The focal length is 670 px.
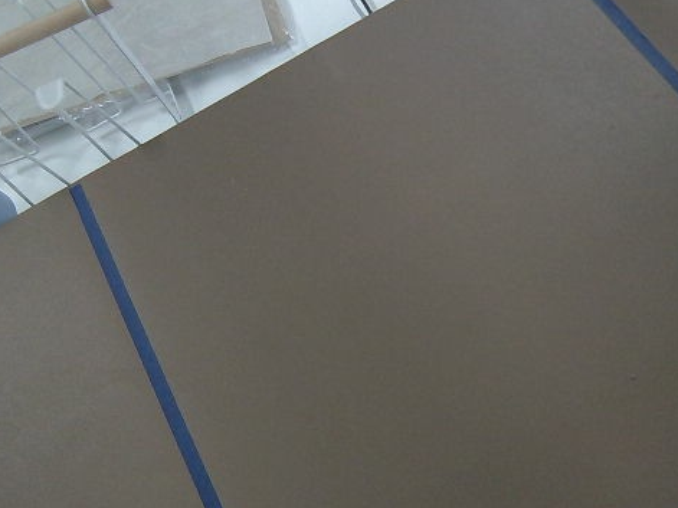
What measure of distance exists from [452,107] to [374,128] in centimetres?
5.7

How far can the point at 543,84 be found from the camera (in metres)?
0.469

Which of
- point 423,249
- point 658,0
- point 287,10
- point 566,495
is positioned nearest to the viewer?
point 566,495

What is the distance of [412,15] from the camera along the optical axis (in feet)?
1.665

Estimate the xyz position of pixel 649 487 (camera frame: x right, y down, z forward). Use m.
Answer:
(0.177, 0.133, 0.371)

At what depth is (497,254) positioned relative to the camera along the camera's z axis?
43.4 centimetres

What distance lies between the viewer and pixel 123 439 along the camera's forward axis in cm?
43.7

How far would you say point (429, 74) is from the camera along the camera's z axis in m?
0.488

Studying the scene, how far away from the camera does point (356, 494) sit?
1.310 ft

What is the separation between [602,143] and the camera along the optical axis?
0.447 meters

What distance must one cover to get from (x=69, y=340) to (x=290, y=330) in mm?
156

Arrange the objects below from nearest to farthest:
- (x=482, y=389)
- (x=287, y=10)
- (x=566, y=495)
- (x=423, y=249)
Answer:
(x=566, y=495), (x=482, y=389), (x=423, y=249), (x=287, y=10)

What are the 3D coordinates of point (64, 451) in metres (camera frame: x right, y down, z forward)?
(-0.180, 0.129, 0.442)

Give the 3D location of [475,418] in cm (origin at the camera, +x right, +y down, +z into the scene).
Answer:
(8.3, 10.0, 40.2)

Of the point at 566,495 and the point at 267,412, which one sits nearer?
the point at 566,495

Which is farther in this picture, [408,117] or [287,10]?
[287,10]

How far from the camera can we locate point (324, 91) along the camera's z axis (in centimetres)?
49.9

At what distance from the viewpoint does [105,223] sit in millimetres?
494

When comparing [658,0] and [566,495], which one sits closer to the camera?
[566,495]

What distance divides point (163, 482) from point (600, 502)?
265 millimetres

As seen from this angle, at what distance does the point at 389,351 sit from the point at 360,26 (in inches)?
9.88

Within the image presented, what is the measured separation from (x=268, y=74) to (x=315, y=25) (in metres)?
0.156

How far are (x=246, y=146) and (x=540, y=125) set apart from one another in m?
0.209
